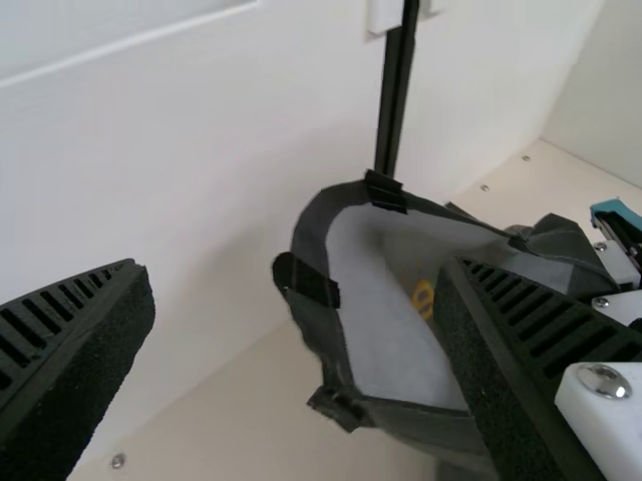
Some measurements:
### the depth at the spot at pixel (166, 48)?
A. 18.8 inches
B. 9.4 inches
B. 9.4 inches

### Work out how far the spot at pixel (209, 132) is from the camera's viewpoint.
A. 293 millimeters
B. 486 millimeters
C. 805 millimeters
A. 293 millimeters

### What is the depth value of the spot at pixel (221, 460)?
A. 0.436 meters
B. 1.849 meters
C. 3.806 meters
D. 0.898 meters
A. 0.436 meters

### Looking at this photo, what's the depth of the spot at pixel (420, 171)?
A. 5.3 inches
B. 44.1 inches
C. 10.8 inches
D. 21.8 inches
D. 21.8 inches

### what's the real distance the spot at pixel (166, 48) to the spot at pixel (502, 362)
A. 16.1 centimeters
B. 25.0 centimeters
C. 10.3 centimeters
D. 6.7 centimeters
B. 25.0 centimeters

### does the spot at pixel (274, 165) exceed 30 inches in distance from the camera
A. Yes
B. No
B. No

